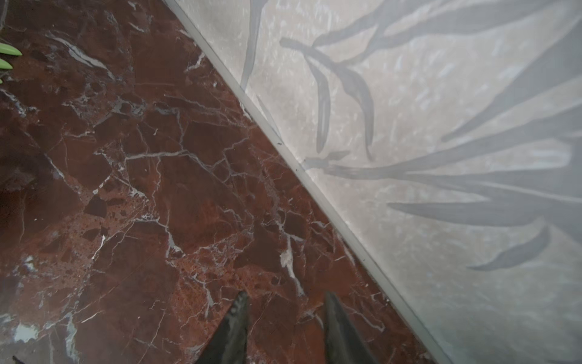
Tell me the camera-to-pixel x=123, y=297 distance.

24.5 centimetres.

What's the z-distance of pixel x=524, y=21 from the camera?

14.5 centimetres.

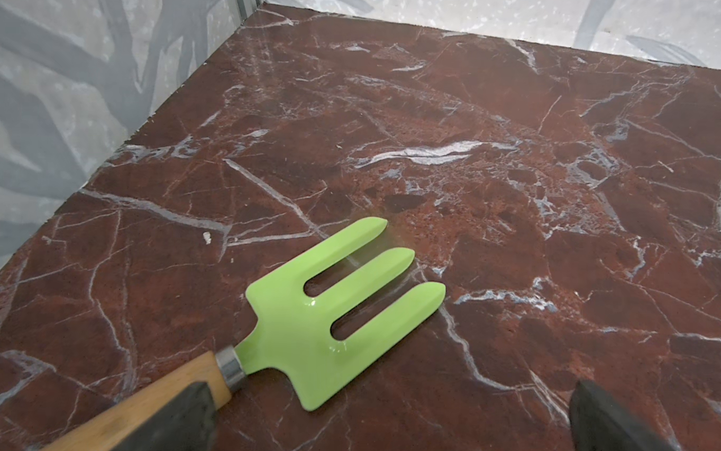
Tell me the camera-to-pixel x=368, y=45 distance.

34.7 centimetres.

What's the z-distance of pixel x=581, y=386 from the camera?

8.9 centimetres.

